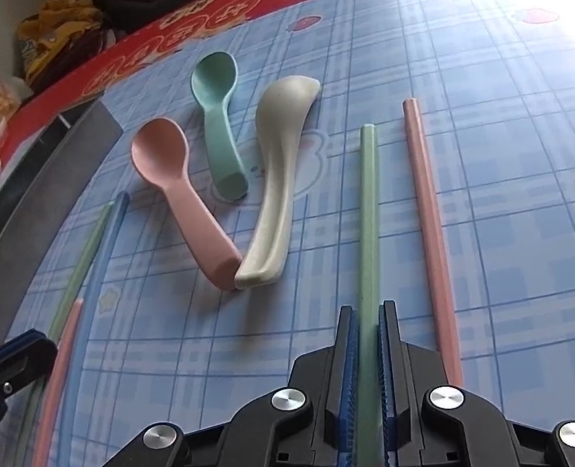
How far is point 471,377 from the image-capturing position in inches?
4.13

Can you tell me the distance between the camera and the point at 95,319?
0.652 ft

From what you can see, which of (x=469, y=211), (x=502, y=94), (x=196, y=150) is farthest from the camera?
(x=196, y=150)

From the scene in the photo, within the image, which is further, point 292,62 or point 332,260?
point 292,62

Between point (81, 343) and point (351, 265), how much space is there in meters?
0.146

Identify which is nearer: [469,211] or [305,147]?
[469,211]

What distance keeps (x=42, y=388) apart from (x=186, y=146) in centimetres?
16.2

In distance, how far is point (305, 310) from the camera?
145 mm

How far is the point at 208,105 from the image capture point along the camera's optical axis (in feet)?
0.834

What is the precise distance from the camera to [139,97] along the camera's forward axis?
363mm

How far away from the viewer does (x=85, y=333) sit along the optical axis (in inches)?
7.60

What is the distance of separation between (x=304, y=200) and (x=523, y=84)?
11.8 cm

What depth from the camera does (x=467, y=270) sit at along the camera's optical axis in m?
0.125

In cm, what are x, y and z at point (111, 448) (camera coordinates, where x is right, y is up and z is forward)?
(-7.9, -9.0, 14.7)

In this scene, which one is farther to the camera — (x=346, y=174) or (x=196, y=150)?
(x=196, y=150)

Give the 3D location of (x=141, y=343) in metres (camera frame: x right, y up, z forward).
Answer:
(-0.067, -0.049, 0.173)

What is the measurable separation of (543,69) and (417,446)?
0.184 metres

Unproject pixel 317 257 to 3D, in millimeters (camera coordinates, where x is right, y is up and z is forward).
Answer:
(11, -9, 157)

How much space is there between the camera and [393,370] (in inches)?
3.46

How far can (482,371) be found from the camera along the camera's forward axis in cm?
10.4

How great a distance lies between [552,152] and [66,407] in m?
0.249

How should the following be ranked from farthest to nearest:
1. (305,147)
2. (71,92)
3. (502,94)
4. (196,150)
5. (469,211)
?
(71,92) → (196,150) → (305,147) → (502,94) → (469,211)

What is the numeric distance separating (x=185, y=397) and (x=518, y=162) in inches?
6.19
